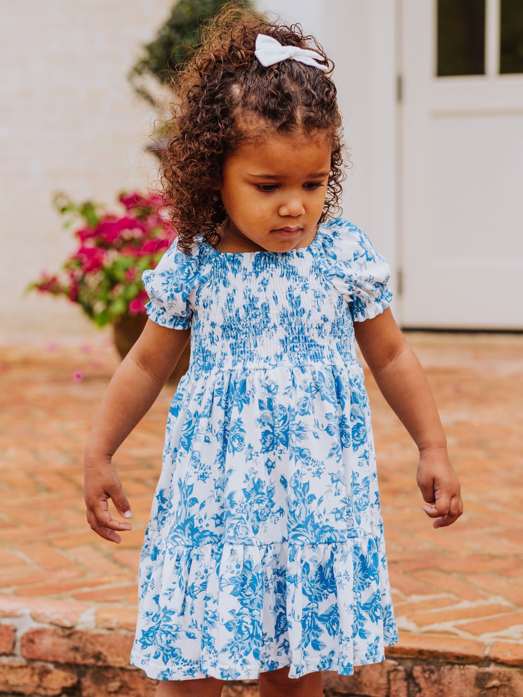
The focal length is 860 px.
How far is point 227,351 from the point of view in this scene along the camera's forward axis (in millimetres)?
1643

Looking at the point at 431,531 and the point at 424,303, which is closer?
the point at 431,531

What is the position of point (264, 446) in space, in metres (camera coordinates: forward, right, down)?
(1.59, 0.01, 0.18)

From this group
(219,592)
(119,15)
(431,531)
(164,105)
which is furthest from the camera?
(119,15)

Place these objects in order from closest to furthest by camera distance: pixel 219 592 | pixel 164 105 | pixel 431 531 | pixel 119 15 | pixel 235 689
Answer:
pixel 219 592 < pixel 235 689 < pixel 431 531 < pixel 164 105 < pixel 119 15

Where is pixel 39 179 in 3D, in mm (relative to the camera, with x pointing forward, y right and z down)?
(7191, -1846, -1405)

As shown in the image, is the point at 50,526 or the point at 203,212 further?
the point at 50,526

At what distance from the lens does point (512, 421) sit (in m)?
4.04

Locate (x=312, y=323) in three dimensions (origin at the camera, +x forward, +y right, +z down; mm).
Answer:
(1633, 97, -46)

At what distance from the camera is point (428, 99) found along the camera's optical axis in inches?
215

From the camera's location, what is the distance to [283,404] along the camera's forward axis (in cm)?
158

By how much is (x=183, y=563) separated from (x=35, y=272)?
6.04 m

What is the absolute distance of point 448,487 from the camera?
66.2 inches

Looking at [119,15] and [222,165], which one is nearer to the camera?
[222,165]

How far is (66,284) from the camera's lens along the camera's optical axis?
619 centimetres

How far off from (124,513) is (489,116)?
176 inches

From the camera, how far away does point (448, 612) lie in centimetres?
221

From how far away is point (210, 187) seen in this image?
1647 millimetres

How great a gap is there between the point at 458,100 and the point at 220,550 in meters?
4.48

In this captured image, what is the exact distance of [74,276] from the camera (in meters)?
4.96

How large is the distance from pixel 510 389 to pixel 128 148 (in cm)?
391

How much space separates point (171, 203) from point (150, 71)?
4382 millimetres

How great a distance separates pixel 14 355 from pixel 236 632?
189 inches
